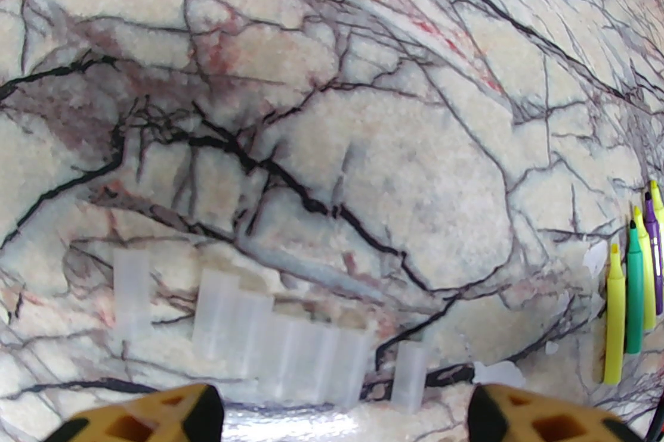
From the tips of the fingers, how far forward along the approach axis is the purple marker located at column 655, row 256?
143 mm.
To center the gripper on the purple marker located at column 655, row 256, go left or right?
Hmm, right.
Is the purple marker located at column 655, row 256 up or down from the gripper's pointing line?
It's down.
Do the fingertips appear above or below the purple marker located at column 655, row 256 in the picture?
In the picture, the fingertips are below the purple marker located at column 655, row 256.
